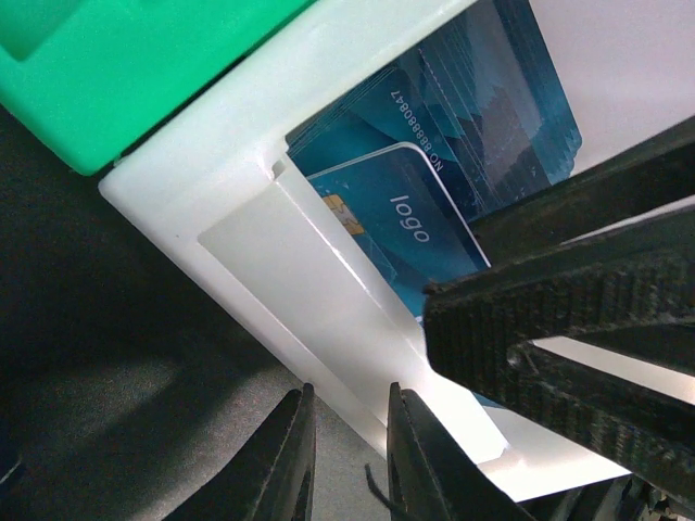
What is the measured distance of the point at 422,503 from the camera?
6.2 cm

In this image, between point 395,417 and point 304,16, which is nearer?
point 304,16

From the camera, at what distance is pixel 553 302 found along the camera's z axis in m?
0.062

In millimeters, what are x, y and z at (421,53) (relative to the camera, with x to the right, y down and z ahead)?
(21, -61, 122)

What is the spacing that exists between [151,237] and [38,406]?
4.7 centimetres

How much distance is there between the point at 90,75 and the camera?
59mm

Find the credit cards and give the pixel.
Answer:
(434, 206)

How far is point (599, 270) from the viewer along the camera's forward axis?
0.056 m

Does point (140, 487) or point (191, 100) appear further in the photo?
point (140, 487)

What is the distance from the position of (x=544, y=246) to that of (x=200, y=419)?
0.091 metres

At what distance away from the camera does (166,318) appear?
0.330 feet

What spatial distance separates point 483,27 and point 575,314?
11.8 cm

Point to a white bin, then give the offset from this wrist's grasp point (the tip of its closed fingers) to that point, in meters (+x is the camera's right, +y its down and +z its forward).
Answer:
(250,250), offset (-0.018, -0.035, -0.021)

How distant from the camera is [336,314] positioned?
0.084 meters

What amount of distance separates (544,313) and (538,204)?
0.033 m

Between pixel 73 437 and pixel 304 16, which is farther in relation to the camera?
pixel 73 437

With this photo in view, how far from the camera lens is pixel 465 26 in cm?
13.5

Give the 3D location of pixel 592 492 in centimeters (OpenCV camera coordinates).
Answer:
(13.1, 12.3, 22.7)

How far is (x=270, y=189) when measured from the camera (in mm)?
69
